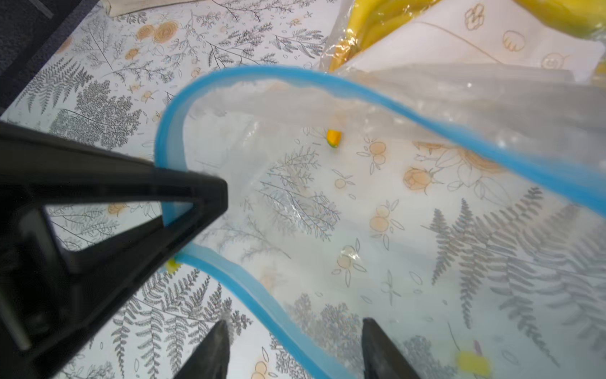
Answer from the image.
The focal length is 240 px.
Tell me how far into the scene point (320, 289) sits, measured from the camera. No need to be exact. 177mm
Tell me how far into the scene point (539, 36) sits, measured from the camera. No need to be exact. 152mm
Tell me how far into the scene point (307, 264) sits, measured from the camera. No need to be exact. 186mm
Tell me how far into the scene point (229, 313) sits, measured from the camera. No need to be exact. 182mm
Tell me how far into the scene point (73, 0) sits, measured from the camera. No need to be exact. 423mm
Tell me how far into the scene point (522, 38) sits, measured from the camera. No need to be exact. 150mm
How far away from the viewer does point (454, 23) sit? No need to be exact. 145mm
How far is point (307, 264) to point (539, 36)? No need to be exact. 197mm
